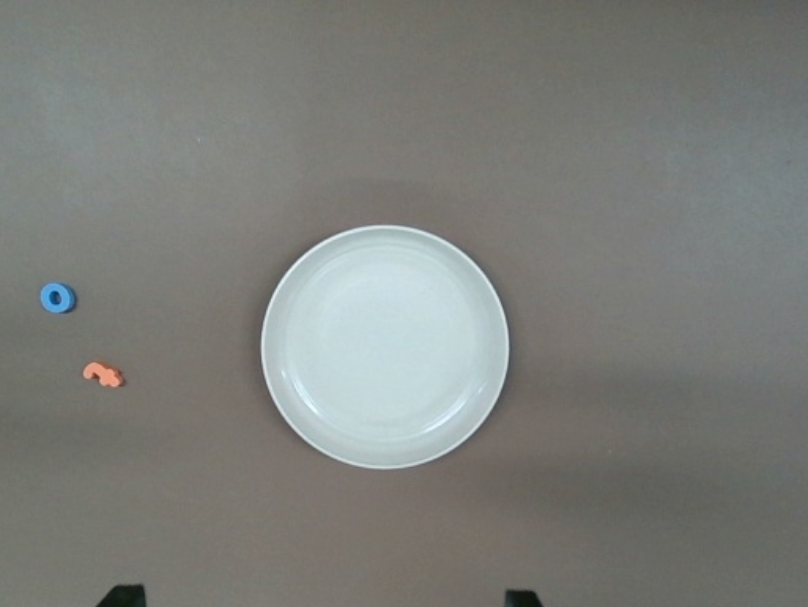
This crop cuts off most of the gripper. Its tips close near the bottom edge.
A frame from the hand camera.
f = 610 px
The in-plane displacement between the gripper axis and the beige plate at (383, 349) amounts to 25 mm to the right and 46 mm up.
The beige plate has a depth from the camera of 508 mm.
